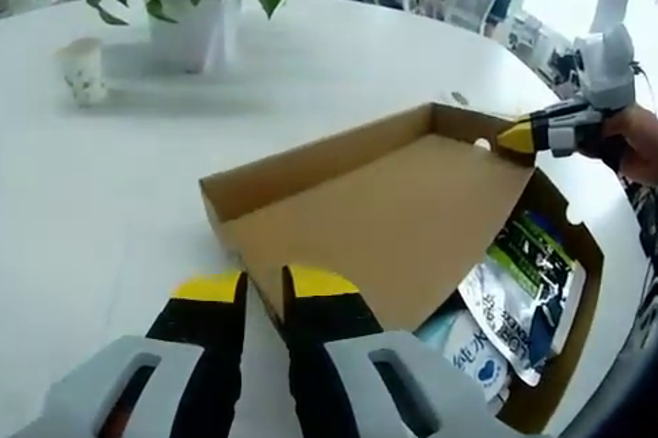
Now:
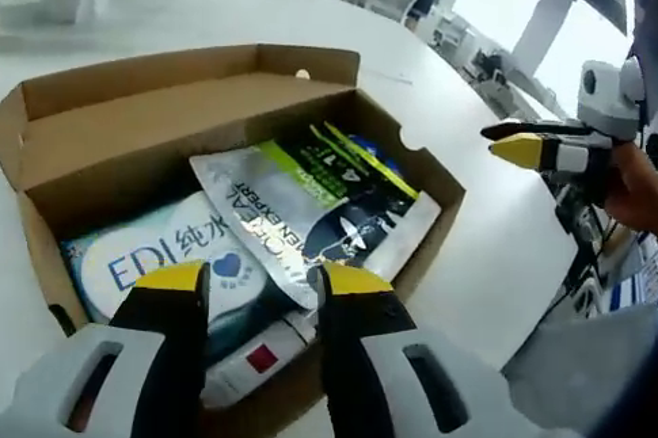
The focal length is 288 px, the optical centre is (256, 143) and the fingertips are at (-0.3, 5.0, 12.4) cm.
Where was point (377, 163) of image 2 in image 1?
[550, 240]
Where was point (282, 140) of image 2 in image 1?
[499, 240]
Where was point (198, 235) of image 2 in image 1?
[468, 353]
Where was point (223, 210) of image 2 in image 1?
[482, 325]
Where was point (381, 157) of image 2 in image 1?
[550, 233]
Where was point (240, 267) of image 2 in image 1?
[494, 369]
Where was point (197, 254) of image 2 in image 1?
[469, 370]
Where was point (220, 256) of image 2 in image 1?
[482, 365]
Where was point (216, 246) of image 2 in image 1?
[480, 358]
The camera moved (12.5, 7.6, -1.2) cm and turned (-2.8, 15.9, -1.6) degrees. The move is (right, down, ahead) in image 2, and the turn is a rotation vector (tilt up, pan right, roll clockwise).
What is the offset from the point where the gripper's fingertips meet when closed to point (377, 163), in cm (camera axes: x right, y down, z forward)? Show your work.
In image 1: (550, 240)
Lens distortion: too large to triangulate
Depth ≈ 24.2 cm
Right of the camera ≈ 10.9 cm
Down from the camera ≈ 1.8 cm
Offset = (right, down, depth) − fingertips = (10.9, 1.8, 24.2) − (-0.3, 5.0, 12.4) = (11.2, -3.2, 11.8) cm
Between the fingers? no
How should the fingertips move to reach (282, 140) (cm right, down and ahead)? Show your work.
In image 1: (499, 240)
Lens distortion: too large to triangulate
Depth ≈ 23.4 cm
Right of the camera = (x − centre x) × depth / focal length = (282 − 256) × 23.4 / 288 = 2.1 cm
Down from the camera = (y − centre y) × depth / focal length = (140 − 143) × 23.4 / 288 = -0.2 cm
Offset = (right, down, depth) − fingertips = (2.1, -0.2, 23.4) − (-0.3, 5.0, 12.4) = (2.4, -5.2, 11.0) cm
Between the fingers? no
